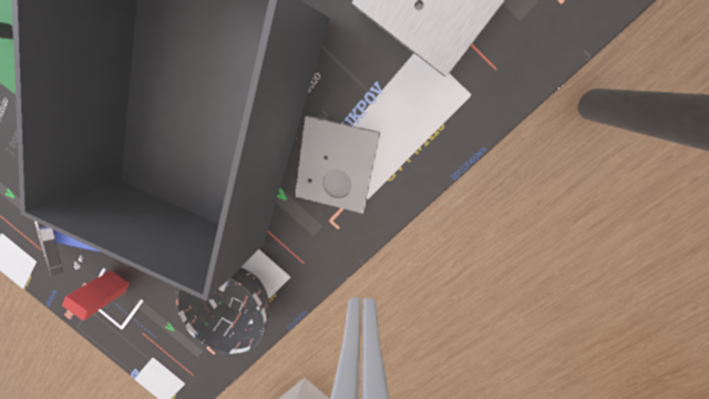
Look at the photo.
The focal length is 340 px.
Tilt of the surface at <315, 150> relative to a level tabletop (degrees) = 0
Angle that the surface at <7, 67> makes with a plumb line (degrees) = 90
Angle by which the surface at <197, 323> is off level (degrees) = 78
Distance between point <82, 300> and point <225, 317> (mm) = 192
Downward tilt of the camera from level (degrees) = 67
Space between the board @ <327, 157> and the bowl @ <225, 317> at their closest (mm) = 120
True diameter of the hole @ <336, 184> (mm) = 34
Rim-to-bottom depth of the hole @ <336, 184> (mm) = 7
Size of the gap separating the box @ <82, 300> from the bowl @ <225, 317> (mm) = 132
